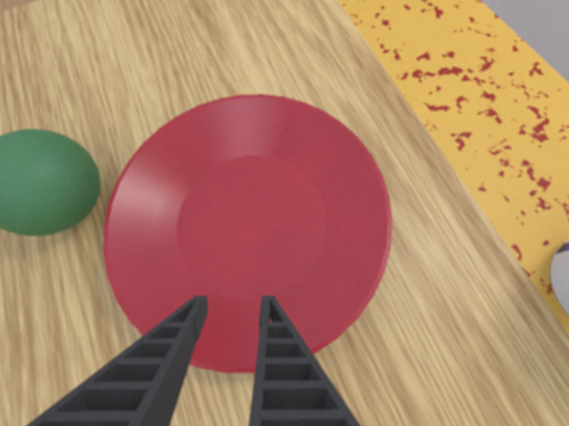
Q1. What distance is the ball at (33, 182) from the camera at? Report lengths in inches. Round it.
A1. 8 inches

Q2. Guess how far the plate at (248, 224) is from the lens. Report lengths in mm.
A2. 243 millimetres

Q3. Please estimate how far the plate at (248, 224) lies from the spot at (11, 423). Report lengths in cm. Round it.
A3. 18 centimetres

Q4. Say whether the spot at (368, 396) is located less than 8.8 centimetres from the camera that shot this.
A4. no

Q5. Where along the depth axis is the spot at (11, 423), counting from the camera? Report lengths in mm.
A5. 217 millimetres

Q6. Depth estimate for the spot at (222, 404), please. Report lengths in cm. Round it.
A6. 21 centimetres

